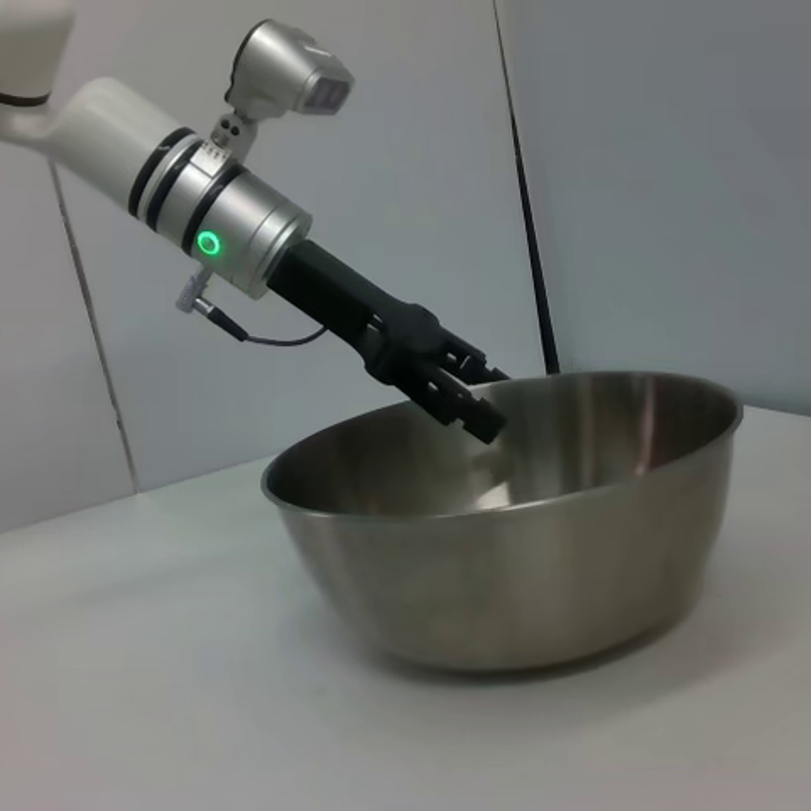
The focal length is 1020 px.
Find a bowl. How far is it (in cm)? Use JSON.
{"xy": [539, 548], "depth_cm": 39.3}
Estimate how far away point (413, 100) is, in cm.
92.0
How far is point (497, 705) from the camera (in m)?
0.42
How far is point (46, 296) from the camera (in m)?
0.82
